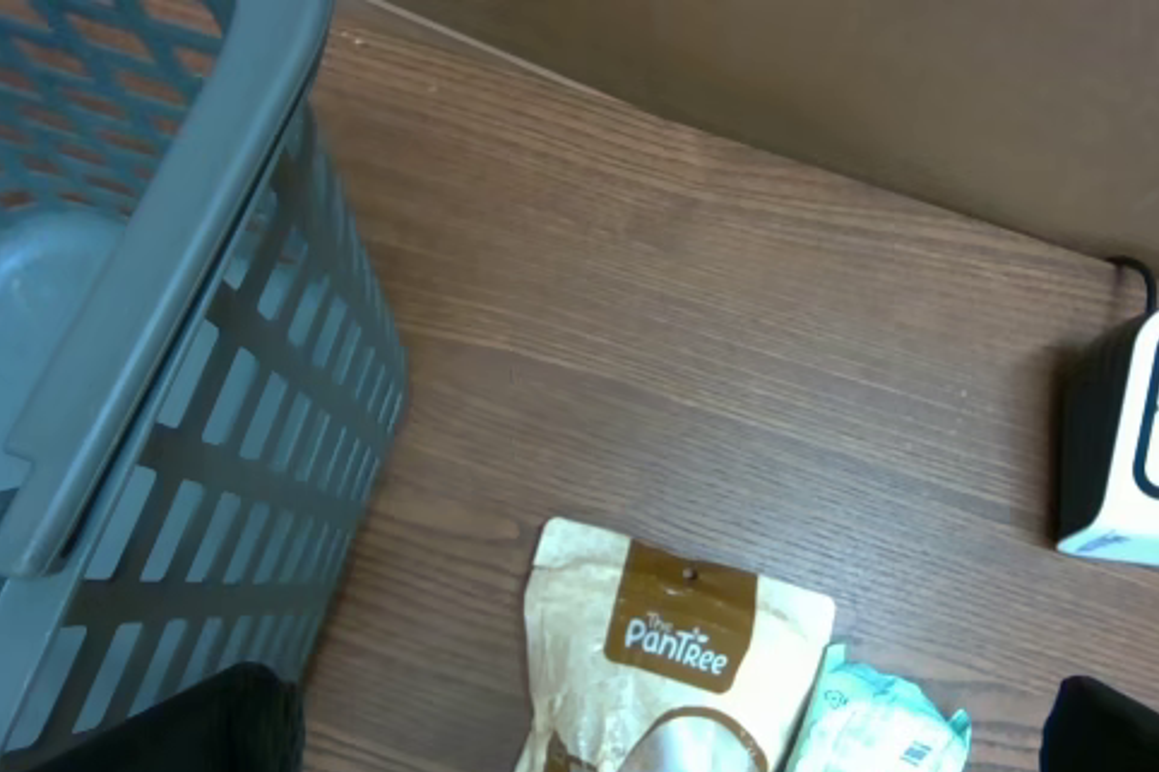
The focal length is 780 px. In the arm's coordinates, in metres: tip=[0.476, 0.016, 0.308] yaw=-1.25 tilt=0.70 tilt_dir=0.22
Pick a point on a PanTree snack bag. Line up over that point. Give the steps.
PanTree snack bag: pixel (676, 640)
Where the gripper would land: (610, 650)
Gap right in the picture ≈ 0.031 m
Gap up in the picture ≈ 0.004 m
Picture right, in the arm's axes = (cos(yaw), sin(yaw)) = (cos(-1.25), sin(-1.25)) = (0.315, -0.949)
Picture up, in the arm's axes = (-sin(yaw), cos(yaw)) = (0.949, 0.315)
Move = gap right * picture right + gap up * picture up = 0.031 * (0.315, -0.949) + 0.004 * (0.949, 0.315) = (0.014, -0.028) m
New position = tip + move = (0.476, 0.016) + (0.014, -0.028) = (0.490, -0.012) m
Distance to move = sqrt(0.014^2 + (-0.028)^2) = 0.031 m
Lined up to begin with (within 0.02 m)? 0.031 >= 0.02, so no
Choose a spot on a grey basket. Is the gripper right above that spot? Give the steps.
Grey basket: pixel (152, 361)
Where the gripper would land: (610, 650)
Gap right in the picture ≈ -0.093 m
Gap up in the picture ≈ 0.058 m
Picture right, in the arm's axes = (cos(yaw), sin(yaw)) = (cos(-1.25), sin(-1.25)) = (0.315, -0.949)
Picture up, in the arm's axes = (-sin(yaw), cos(yaw)) = (0.949, 0.315)
Move = gap right * picture right + gap up * picture up = -0.093 * (0.315, -0.949) + 0.058 * (0.949, 0.315) = (0.026, 0.107) m
New position = tip + move = (0.476, 0.016) + (0.026, 0.107) = (0.502, 0.123) m
Distance to move = sqrt(0.026^2 + 0.107^2) = 0.110 m
Lined up (within 0.02 m)? 0.110 >= 0.02, so no
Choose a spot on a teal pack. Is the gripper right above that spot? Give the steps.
Teal pack: pixel (881, 753)
Where the gripper would land: (610, 650)
Gap right in the picture ≈ 0.131 m
Gap up in the picture ≈ -0.048 m
Picture right, in the arm's axes = (cos(yaw), sin(yaw)) = (cos(-1.25), sin(-1.25)) = (0.315, -0.949)
Picture up, in the arm's axes = (-sin(yaw), cos(yaw)) = (0.949, 0.315)
Move = gap right * picture right + gap up * picture up = 0.131 * (0.315, -0.949) + (-0.048) * (0.949, 0.315) = (-0.004, -0.139) m
New position = tip + move = (0.476, 0.016) + (-0.004, -0.139) = (0.472, -0.123) m
Distance to move = sqrt((-0.004)^2 + (-0.139)^2) = 0.139 m
Lined up (within 0.02 m)? 0.139 >= 0.02, so no
